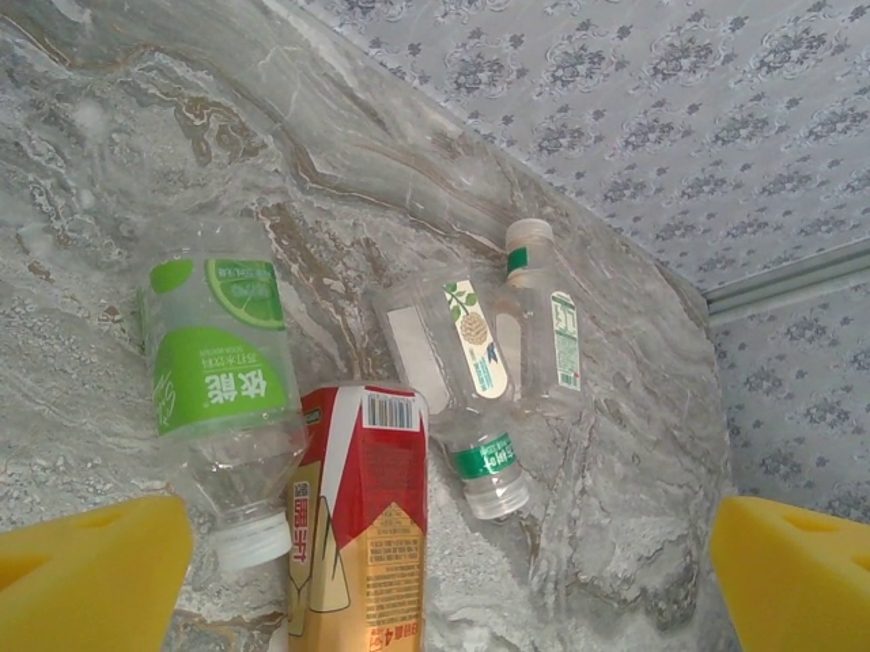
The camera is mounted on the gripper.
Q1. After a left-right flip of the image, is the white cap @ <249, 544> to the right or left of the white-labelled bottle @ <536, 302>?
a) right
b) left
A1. a

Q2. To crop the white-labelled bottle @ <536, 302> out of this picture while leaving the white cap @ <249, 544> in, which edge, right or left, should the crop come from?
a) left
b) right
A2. b

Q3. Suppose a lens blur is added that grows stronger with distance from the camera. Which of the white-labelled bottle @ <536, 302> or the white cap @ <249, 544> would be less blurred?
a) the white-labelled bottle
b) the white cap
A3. b

